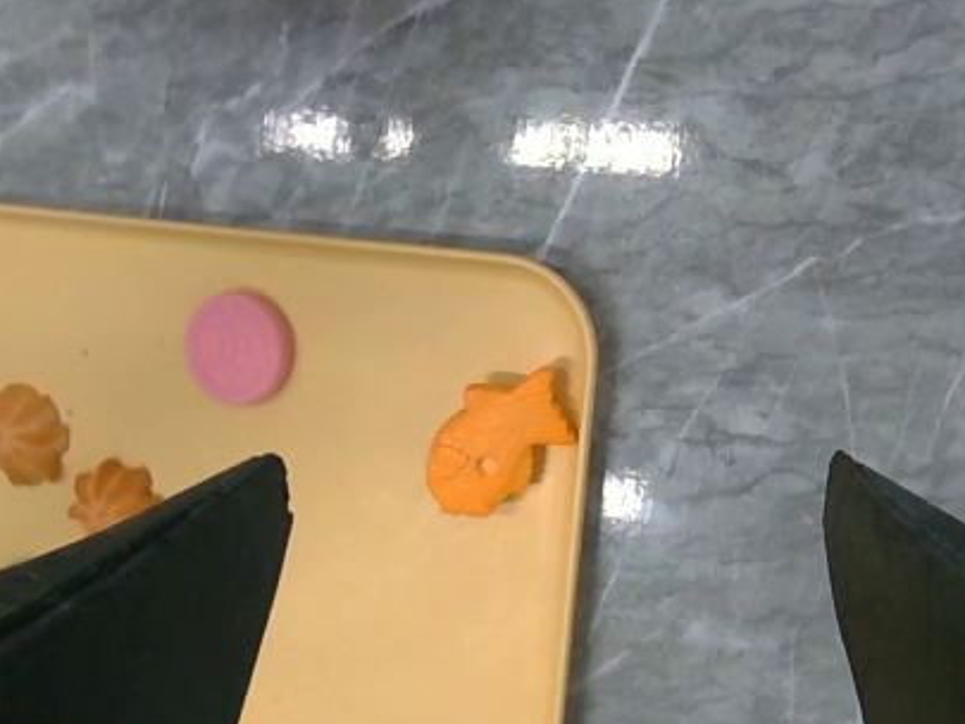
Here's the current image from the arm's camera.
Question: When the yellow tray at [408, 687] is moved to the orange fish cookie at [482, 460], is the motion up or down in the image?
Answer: up

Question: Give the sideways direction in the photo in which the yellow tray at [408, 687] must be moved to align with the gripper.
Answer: right

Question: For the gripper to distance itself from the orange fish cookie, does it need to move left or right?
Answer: right

